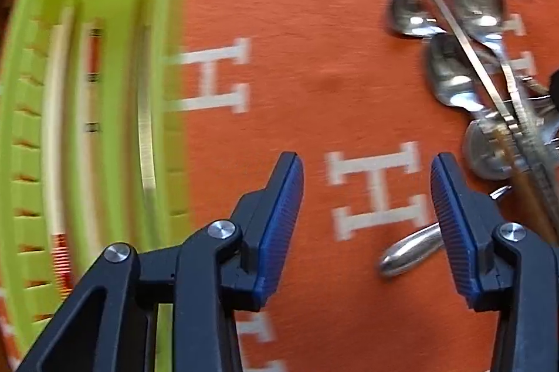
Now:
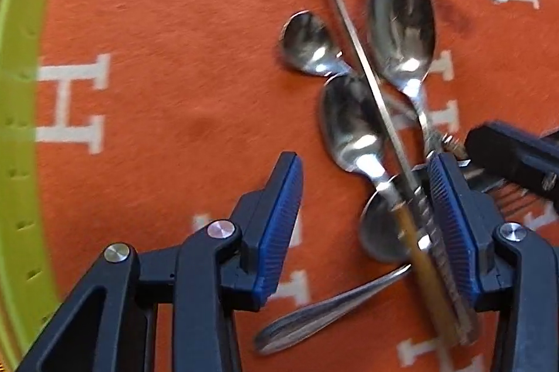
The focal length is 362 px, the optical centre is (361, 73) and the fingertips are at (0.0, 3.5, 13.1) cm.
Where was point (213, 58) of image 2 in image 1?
[334, 32]
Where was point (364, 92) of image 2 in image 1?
[457, 48]
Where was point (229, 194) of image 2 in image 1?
[357, 133]
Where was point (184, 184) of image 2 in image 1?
[320, 129]
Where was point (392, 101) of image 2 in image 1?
[480, 54]
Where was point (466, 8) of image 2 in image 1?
out of view
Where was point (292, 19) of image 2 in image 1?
out of view
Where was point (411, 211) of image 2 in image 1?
[507, 136]
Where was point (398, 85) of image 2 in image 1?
[482, 41]
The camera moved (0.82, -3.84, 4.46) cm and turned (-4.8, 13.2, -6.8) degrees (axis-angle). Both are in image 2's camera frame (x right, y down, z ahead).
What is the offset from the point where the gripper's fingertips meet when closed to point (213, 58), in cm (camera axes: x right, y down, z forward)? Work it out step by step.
Same point in image 1: (334, 32)
Lens distortion: small
Corrected for the turn = (334, 32) rotated by (4.8, -13.2, 6.8) degrees = (254, -10)
Shift in y = -10 - 58 = -68 px
Pixels from centre = -10 - 73 = -83 px
Depth = (focal length * move down - pixels from centre * move ahead) / shift = (362 * (-3.84) - (-83) * 4.46) / (-68) = (-1390.08 - (-370.18)) / (-68) = -1019.9 / (-68) = 15.0 cm
Right of the camera ~ -6.5 cm
Down from the camera ~ -0.6 cm
Offset = (right, down, depth) - fingertips = (-6.5, -0.6, 15.0) - (0.0, 3.5, 13.1) = (-6.5, -4.1, 1.9) cm
Between the fingers? no
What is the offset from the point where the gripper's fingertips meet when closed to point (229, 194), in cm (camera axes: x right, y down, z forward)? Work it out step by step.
Same point in image 1: (357, 133)
Lens distortion: too large to triangulate
Estimated depth ~ 14.0 cm
Right of the camera ~ -5.6 cm
Down from the camera ~ 5.1 cm
Offset = (right, down, depth) - fingertips = (-5.6, 5.1, 14.0) - (0.0, 3.5, 13.1) = (-5.6, 1.6, 0.9) cm
Between the fingers? no
